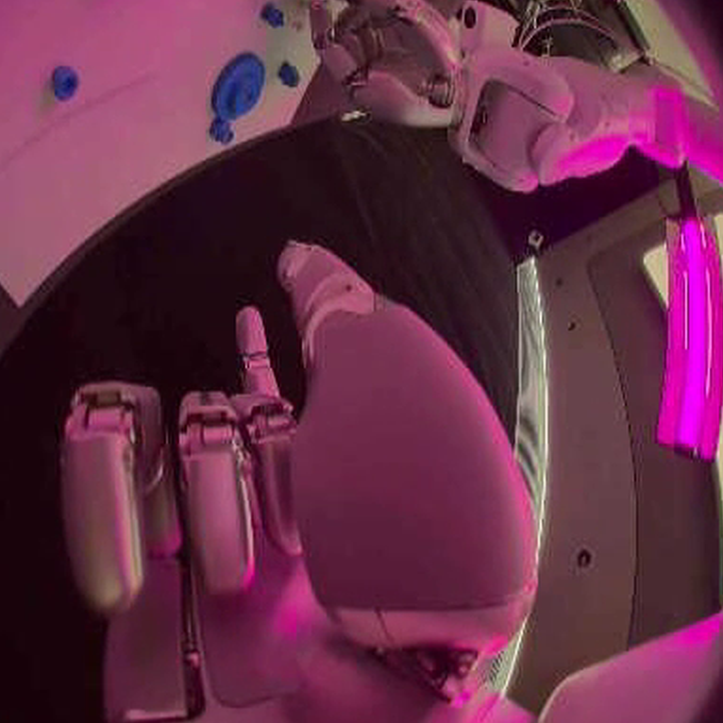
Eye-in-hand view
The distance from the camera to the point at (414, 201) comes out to 112 cm.
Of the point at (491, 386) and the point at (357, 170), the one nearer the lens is the point at (357, 170).
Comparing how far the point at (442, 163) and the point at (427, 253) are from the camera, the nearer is the point at (427, 253).
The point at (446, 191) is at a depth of 142 cm.
